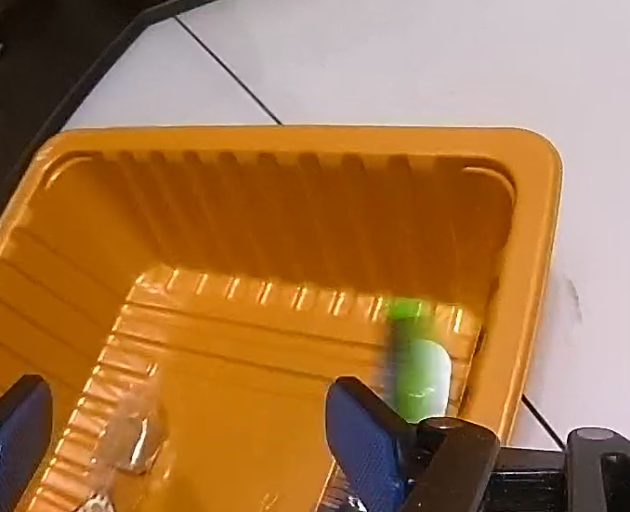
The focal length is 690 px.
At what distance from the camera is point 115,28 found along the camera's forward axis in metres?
1.95

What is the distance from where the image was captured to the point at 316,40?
375 mm

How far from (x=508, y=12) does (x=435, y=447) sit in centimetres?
28.8

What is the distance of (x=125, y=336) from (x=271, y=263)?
77 millimetres

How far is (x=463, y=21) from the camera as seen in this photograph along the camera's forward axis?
0.34 meters

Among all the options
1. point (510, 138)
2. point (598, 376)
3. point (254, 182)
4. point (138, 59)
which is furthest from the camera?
point (138, 59)

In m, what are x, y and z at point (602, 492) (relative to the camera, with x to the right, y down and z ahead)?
(0.037, 0.029, 0.078)

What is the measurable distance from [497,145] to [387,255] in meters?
0.06

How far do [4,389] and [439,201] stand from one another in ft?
0.61

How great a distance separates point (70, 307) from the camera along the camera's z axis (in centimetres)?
28.8

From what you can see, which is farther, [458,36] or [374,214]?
[458,36]

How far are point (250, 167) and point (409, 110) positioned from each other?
0.350 feet

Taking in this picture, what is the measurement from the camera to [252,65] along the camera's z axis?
38.2cm

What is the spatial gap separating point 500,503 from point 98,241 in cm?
24.6

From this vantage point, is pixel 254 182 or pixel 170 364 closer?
pixel 254 182

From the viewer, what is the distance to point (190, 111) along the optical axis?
37.9cm

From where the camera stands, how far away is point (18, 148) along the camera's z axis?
5.930ft

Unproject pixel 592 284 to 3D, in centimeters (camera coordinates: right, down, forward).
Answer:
(10.3, 1.1, 24.2)

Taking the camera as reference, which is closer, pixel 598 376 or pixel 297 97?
pixel 598 376

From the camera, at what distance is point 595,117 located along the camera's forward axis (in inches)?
11.04

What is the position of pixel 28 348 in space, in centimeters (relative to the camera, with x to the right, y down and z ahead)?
(-11.9, 4.0, 27.1)

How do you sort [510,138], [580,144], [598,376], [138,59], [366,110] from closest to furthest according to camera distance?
[510,138] → [598,376] → [580,144] → [366,110] → [138,59]

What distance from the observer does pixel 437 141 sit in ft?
0.70
